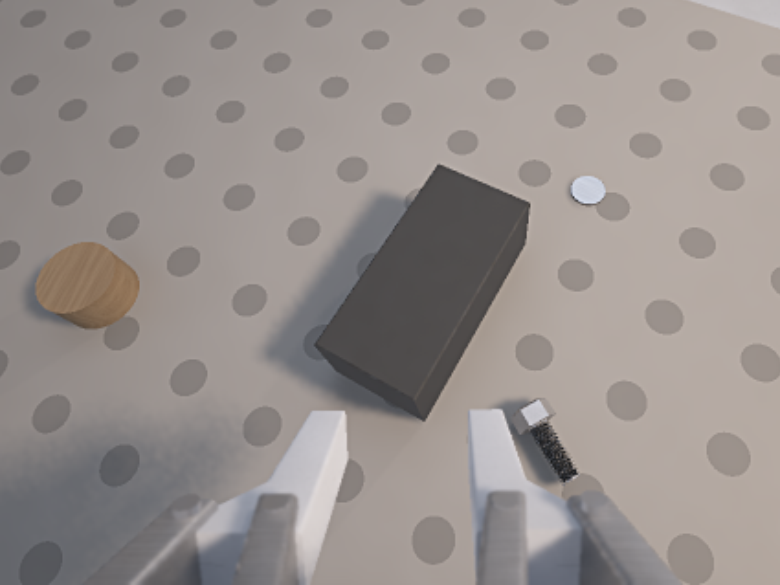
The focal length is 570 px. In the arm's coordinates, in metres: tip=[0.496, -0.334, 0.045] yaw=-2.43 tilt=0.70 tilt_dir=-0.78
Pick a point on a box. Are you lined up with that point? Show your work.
Box: pixel (426, 290)
Going straight down, the gripper lands at: (443, 486)
Offset right in the picture ~ -0.005 m
Offset up in the picture ~ 0.073 m
Picture right, in the arm's axes = (cos(yaw), sin(yaw)) = (cos(-2.43), sin(-2.43)) = (-0.757, -0.653)
Picture up, in the arm's axes = (-sin(yaw), cos(yaw)) = (0.653, -0.757)
Move = offset right * picture right + offset up * picture up = -0.005 * (-0.757, -0.653) + 0.073 * (0.653, -0.757) = (0.051, -0.052) m
Goal = tip + move = (0.496, -0.334) + (0.051, -0.052) = (0.547, -0.386) m
Length of the move = sqrt(0.051**2 + (-0.052)**2) = 0.073 m
Lined up (within 0.02 m)? 0.073 >= 0.02, so no
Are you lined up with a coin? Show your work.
Coin: pixel (588, 191)
Going straight down, the gripper lands at: (443, 486)
Offset right in the picture ~ 0.077 m
Offset up in the picture ~ 0.144 m
Picture right, in the arm's axes = (cos(yaw), sin(yaw)) = (cos(-2.43), sin(-2.43)) = (-0.757, -0.653)
Picture up, in the arm's axes = (-sin(yaw), cos(yaw)) = (0.653, -0.757)
Move = offset right * picture right + offset up * picture up = 0.077 * (-0.757, -0.653) + 0.144 * (0.653, -0.757) = (0.036, -0.159) m
Goal = tip + move = (0.496, -0.334) + (0.036, -0.159) = (0.532, -0.493) m
Length of the move = sqrt(0.036**2 + (-0.159)**2) = 0.163 m
Lined up (within 0.02 m)? 0.163 >= 0.02, so no
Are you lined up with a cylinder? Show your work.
Cylinder: pixel (87, 285)
Going straight down, the gripper lands at: (443, 486)
Offset right in the picture ~ -0.168 m
Offset up in the picture ~ 0.089 m
Picture right, in the arm's axes = (cos(yaw), sin(yaw)) = (cos(-2.43), sin(-2.43)) = (-0.757, -0.653)
Picture up, in the arm's axes = (-sin(yaw), cos(yaw)) = (0.653, -0.757)
Move = offset right * picture right + offset up * picture up = -0.168 * (-0.757, -0.653) + 0.089 * (0.653, -0.757) = (0.185, 0.042) m
Goal = tip + move = (0.496, -0.334) + (0.185, 0.042) = (0.681, -0.292) m
Length of the move = sqrt(0.185**2 + 0.042**2) = 0.190 m
Lined up (within 0.02 m)? 0.190 >= 0.02, so no
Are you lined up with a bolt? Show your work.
Bolt: pixel (546, 437)
Going straight down, the gripper lands at: (443, 486)
Offset right in the picture ~ 0.043 m
Offset up in the picture ~ 0.017 m
Picture right, in the arm's axes = (cos(yaw), sin(yaw)) = (cos(-2.43), sin(-2.43)) = (-0.757, -0.653)
Picture up, in the arm's axes = (-sin(yaw), cos(yaw)) = (0.653, -0.757)
Move = offset right * picture right + offset up * picture up = 0.043 * (-0.757, -0.653) + 0.017 * (0.653, -0.757) = (-0.021, -0.041) m
Goal = tip + move = (0.496, -0.334) + (-0.021, -0.041) = (0.475, -0.375) m
Length of the move = sqrt((-0.021)**2 + (-0.041)**2) = 0.046 m
Lined up (within 0.02 m)? 0.046 >= 0.02, so no
